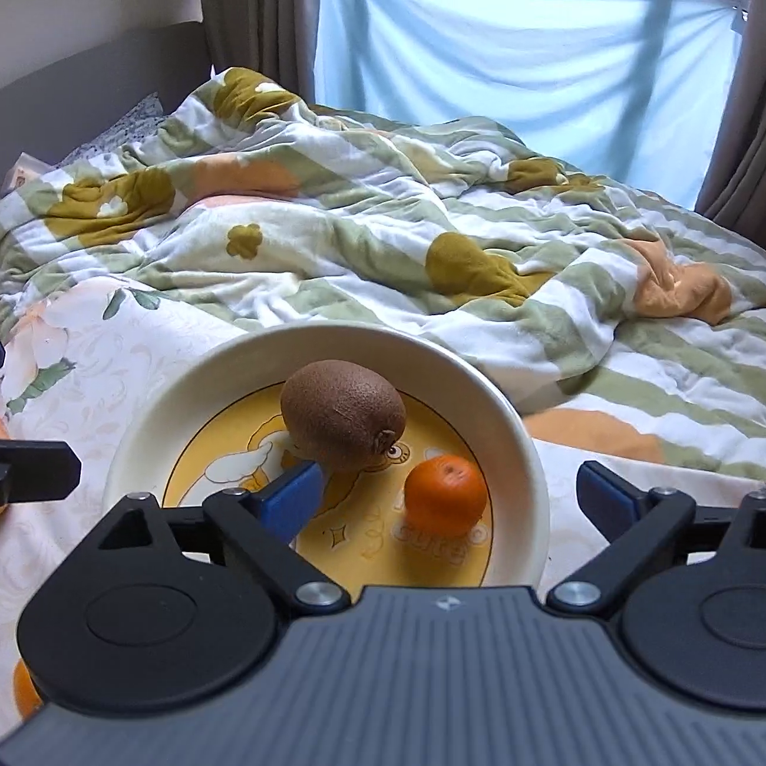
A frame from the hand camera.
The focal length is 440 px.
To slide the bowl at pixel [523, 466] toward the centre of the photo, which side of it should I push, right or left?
right

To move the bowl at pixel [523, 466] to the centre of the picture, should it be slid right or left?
left

